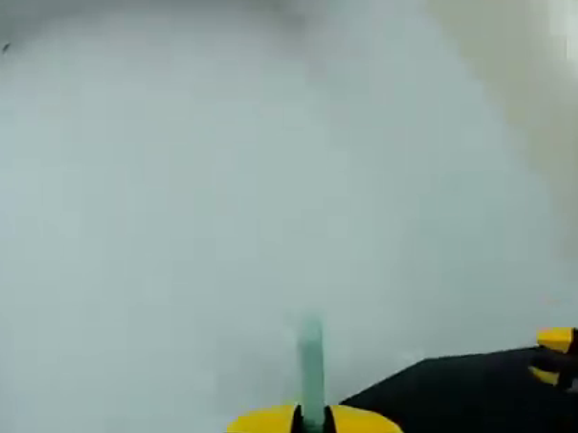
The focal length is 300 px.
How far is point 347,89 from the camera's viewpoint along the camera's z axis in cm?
101.5

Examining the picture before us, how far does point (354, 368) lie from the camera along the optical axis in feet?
2.225

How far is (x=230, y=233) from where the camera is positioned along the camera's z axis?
721 millimetres

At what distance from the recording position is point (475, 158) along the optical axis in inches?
23.50

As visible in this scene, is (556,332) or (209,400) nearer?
(556,332)

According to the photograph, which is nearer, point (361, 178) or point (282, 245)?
point (282, 245)

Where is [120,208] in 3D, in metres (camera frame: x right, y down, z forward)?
(-0.414, -0.037, 0.643)

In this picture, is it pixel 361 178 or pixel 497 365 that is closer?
pixel 497 365

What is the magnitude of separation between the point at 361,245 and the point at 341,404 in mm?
452

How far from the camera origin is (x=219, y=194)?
753 mm

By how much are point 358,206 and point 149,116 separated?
0.702 metres

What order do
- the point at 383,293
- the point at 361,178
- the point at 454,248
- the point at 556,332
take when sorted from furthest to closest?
the point at 361,178 → the point at 383,293 → the point at 454,248 → the point at 556,332

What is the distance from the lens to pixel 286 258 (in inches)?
29.32

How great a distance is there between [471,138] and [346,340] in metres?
0.608

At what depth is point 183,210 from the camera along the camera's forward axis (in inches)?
27.57

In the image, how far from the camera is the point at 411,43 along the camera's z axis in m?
0.716

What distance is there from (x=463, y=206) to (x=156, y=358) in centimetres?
80.2

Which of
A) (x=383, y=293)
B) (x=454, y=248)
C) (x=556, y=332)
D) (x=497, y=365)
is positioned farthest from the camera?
(x=383, y=293)

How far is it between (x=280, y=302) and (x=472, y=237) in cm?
50.5

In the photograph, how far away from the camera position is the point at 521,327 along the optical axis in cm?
48.6

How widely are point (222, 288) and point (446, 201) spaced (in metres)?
0.603

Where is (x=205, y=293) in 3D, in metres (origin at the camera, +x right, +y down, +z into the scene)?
(-0.192, 0.168, 0.636)

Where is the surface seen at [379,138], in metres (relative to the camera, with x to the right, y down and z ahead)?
(0.284, -0.260, 0.902)
